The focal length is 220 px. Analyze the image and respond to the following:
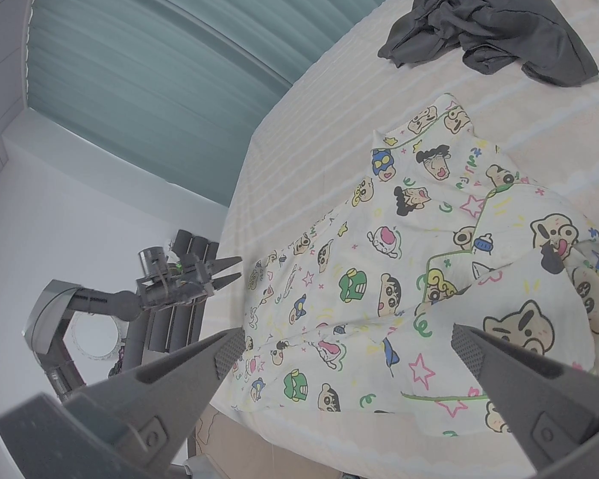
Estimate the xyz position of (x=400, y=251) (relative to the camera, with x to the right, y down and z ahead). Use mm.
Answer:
(112, 15, 231)

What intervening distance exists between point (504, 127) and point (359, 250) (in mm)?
239

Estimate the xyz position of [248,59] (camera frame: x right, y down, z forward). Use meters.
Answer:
(-0.386, -1.154, 1.186)

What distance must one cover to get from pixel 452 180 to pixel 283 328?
0.34 m

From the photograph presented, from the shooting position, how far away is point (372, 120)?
37.4 centimetres

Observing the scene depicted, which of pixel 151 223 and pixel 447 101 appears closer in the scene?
pixel 447 101

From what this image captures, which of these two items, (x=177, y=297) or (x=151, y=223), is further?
(x=151, y=223)

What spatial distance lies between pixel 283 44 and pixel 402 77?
120.2cm

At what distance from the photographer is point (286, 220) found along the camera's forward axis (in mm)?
512

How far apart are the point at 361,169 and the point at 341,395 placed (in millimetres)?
332

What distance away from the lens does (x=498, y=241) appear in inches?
5.34

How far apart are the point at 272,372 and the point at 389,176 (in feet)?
1.17

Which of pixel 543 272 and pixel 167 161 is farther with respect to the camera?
pixel 167 161

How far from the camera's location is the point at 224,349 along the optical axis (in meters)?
0.09

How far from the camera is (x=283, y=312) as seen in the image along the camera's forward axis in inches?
15.33

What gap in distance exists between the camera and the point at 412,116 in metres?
0.29

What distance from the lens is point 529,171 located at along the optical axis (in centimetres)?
13.3

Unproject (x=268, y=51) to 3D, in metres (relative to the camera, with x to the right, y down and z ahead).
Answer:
(-0.253, -1.175, 1.132)

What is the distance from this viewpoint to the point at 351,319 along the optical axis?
26.2 centimetres

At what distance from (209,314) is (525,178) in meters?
0.90

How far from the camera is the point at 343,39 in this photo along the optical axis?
2.532 feet

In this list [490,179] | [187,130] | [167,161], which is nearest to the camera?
[490,179]

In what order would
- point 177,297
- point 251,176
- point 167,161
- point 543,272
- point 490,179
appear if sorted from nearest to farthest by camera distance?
point 543,272, point 490,179, point 177,297, point 251,176, point 167,161
